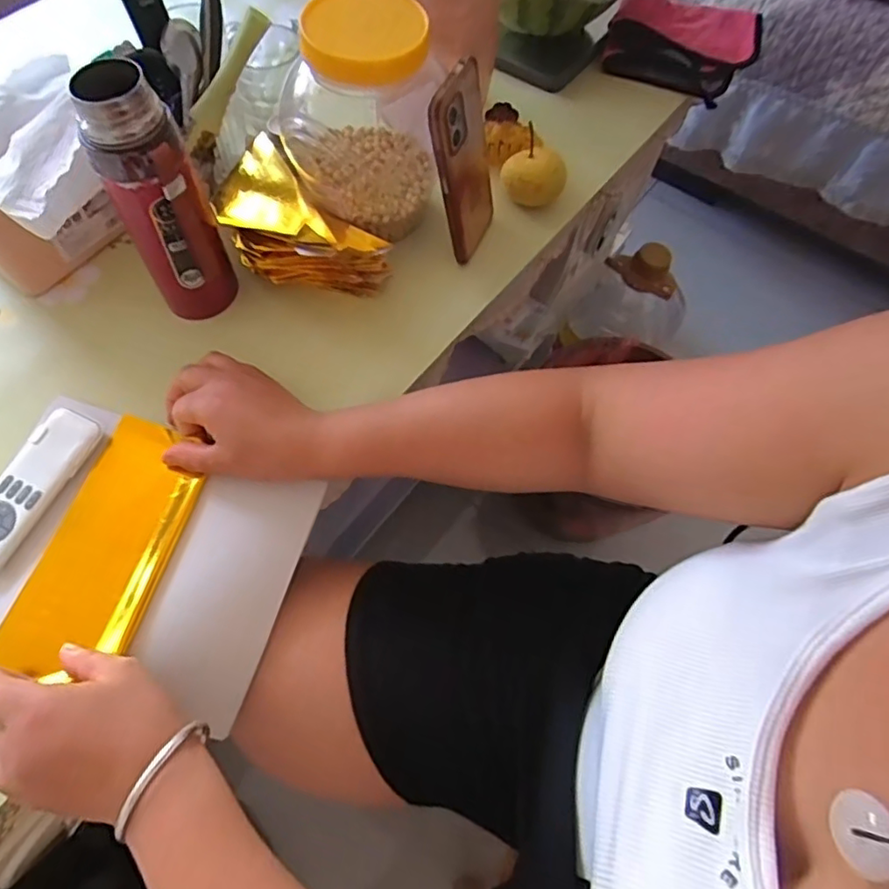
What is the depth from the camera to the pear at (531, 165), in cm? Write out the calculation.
Edges: (530, 122), (538, 209)
True size across the view ≈ 8.7 cm
Size in pixels = sqrt((538 - 530)^2 + (209 - 122)^2) = 87 px
Focal length ≈ 590 px
Depth = focal length * true size / size in pixels = 590 * 8.7 / 87 = 59.0 cm
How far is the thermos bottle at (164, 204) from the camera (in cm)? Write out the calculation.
Edges: (91, 62), (217, 315)
True size across the view ≈ 21.7 cm
Size in pixels = sqrt((217 - 91)^2 + (315 - 62)^2) = 283 px
Depth = focal length * true size / size in pixels = 590 * 21.7 / 283 = 45.2 cm
